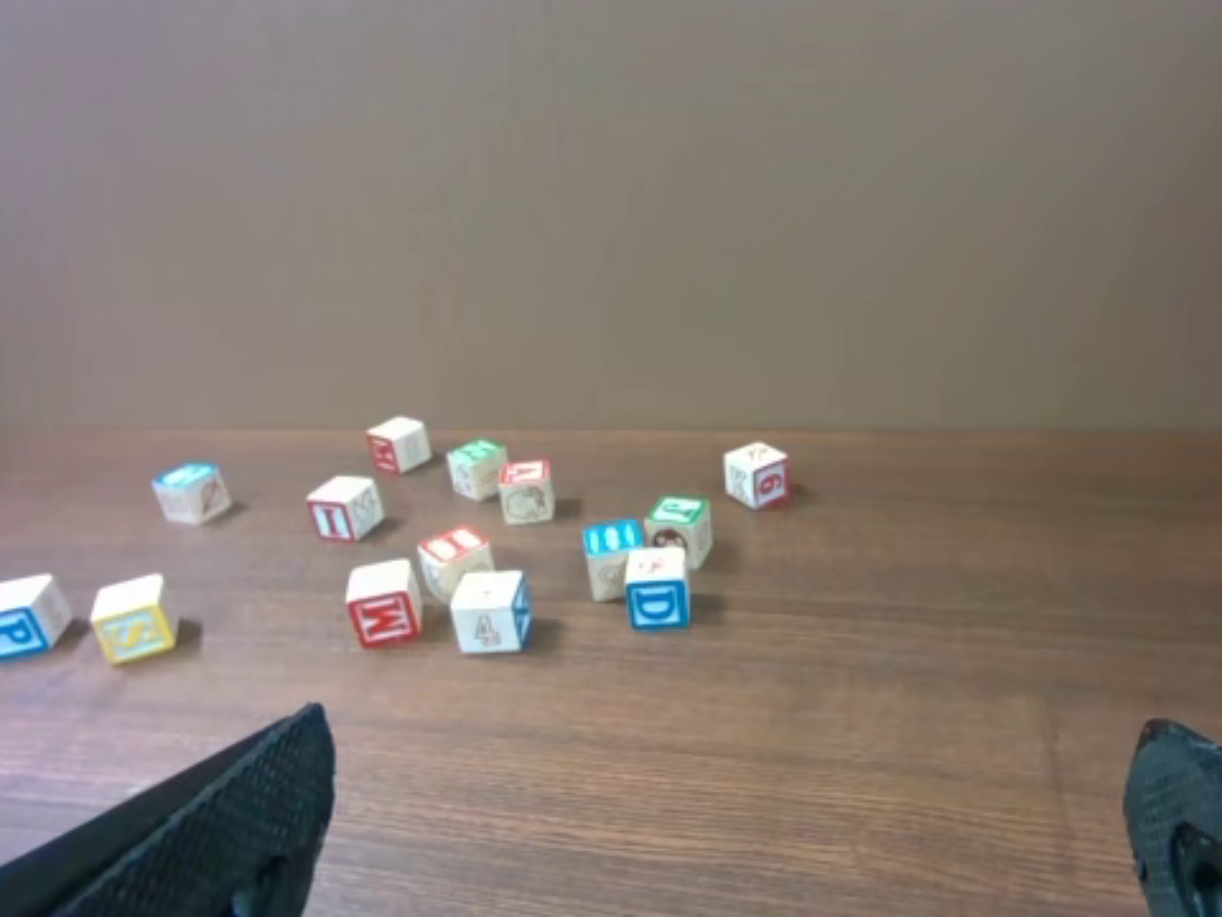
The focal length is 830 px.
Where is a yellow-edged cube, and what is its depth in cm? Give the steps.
Position in the image: (136, 627)
Edge pixels: (121, 584), (145, 656)
Apparent span = sqrt((145 - 121)^2 + (656 - 584)^2) = 76 px
True span ≈ 4.0 cm
Depth = focal length * true span / apparent span = 830 * 4.0 / 76 = 43.7 cm
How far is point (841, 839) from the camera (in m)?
0.302
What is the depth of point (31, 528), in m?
0.567
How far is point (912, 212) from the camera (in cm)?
55.6
